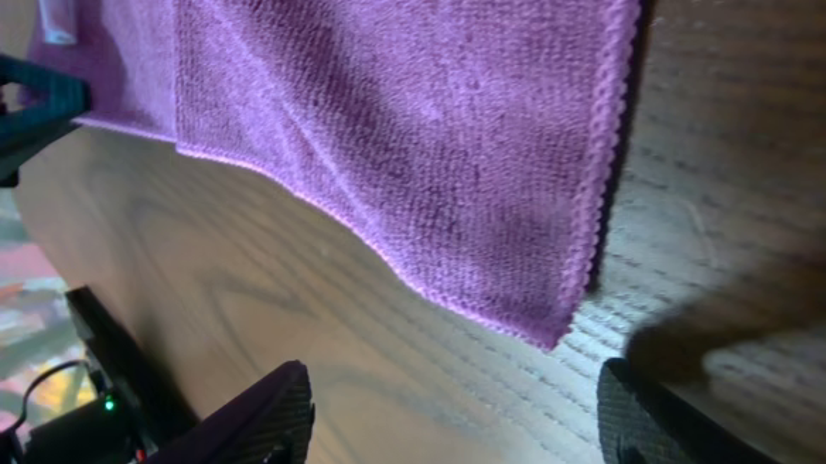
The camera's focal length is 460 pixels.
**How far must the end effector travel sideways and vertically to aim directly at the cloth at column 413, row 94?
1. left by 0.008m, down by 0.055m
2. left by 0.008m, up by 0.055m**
2

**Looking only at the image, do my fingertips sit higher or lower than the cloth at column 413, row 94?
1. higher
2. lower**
2

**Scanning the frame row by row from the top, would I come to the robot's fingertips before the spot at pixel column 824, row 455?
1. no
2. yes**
2

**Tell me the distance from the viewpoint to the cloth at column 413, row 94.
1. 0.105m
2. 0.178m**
1

